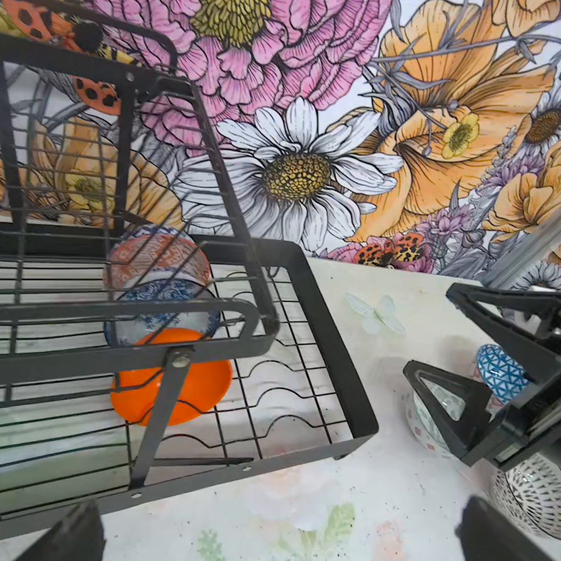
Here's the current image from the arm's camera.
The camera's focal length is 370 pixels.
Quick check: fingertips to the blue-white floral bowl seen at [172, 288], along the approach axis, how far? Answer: 273 millimetres
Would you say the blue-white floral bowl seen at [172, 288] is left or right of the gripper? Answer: Left
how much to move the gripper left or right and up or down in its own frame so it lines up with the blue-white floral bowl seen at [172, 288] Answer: 112 millimetres to the left, 53 millimetres down
